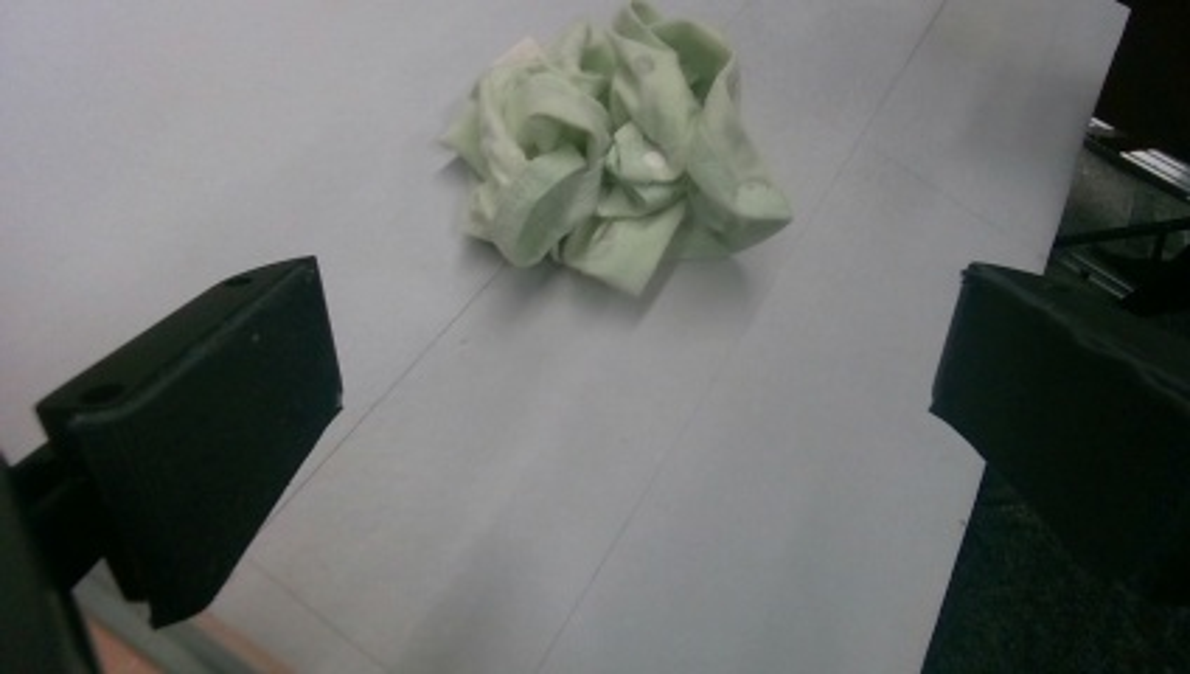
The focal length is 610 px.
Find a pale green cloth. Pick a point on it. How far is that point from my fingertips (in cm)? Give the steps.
Where the fingertips would meet: pixel (622, 310), depth ≈ 10.8 cm
Pale green cloth: pixel (596, 136), depth ≈ 20.6 cm
Forward = object depth − fingertip depth = 20.6 − 10.8 = 9.8 cm
Right of the fingertips ≈ -0.4 cm
Down from the fingertips ≈ -6.3 cm
Straight-line distance = √(forward² + right² + down²) = √(9.8² + (-0.4)² + (-6.3)²) = 11.7 cm
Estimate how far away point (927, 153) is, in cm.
31.4
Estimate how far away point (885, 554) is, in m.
0.218
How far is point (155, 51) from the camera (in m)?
0.250
